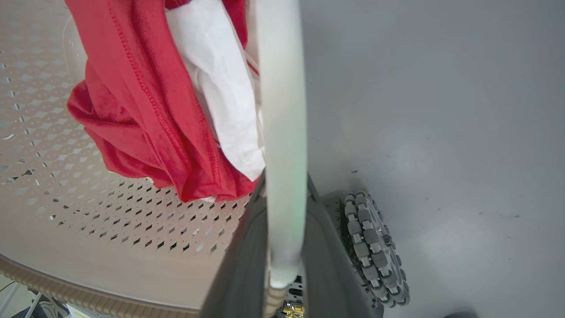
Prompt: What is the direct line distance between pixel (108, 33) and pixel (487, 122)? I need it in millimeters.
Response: Best guess: 321 mm.

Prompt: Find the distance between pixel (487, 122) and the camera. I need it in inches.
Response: I'd estimate 8.0 in.

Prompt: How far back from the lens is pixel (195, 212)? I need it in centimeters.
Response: 21.3 cm.

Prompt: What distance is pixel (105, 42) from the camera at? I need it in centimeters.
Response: Its depth is about 13.9 cm.

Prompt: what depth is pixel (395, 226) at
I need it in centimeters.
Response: Pixel (395, 226) sits about 28.4 cm away.

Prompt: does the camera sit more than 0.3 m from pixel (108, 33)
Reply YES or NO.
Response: NO.

